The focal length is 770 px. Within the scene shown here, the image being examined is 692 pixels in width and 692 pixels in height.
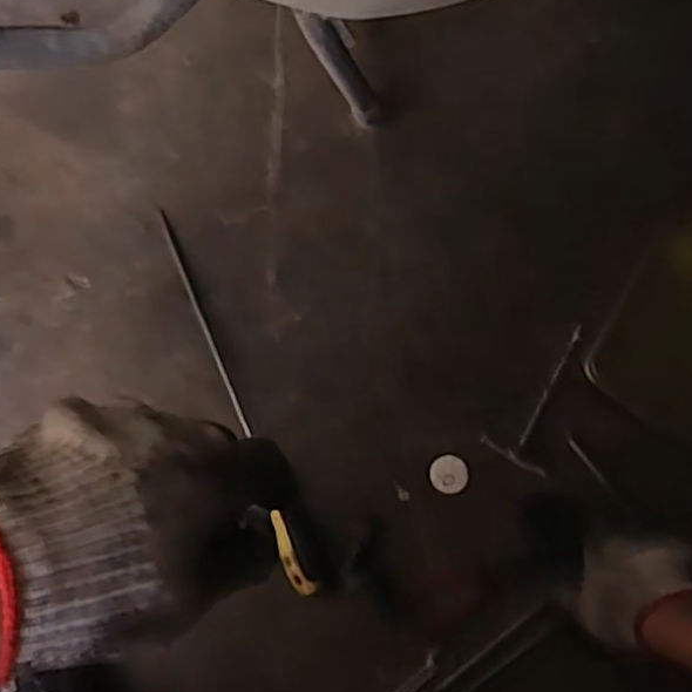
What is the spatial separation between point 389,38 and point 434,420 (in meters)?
0.438

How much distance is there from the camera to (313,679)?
0.690 m

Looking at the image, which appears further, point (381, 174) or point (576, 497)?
point (381, 174)

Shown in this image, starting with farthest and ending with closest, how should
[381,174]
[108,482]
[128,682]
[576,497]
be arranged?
[381,174]
[576,497]
[128,682]
[108,482]

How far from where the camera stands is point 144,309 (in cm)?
76.5

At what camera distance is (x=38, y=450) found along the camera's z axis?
258 mm

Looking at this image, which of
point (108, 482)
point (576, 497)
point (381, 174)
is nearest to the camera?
point (108, 482)

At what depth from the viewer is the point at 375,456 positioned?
0.760m

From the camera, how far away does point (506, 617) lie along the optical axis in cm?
71.6

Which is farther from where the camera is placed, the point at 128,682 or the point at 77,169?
the point at 77,169

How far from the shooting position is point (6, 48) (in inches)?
20.29

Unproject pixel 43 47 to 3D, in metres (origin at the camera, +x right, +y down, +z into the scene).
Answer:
(-0.209, -0.207, 0.524)

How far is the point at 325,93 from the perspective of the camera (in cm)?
86.3

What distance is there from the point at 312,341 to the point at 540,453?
0.808 ft

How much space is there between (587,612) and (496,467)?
0.170 m

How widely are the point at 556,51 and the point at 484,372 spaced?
390mm

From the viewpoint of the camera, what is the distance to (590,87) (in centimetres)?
86.1

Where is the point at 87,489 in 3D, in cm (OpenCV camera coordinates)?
(-8.3, 4.6, 24.2)

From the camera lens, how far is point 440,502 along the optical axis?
2.460ft

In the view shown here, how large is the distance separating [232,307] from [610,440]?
399mm

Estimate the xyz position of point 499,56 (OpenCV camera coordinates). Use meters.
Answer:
(0.177, -0.337, 0.914)

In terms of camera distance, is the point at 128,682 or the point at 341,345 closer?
the point at 128,682

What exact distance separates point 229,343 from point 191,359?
40 mm
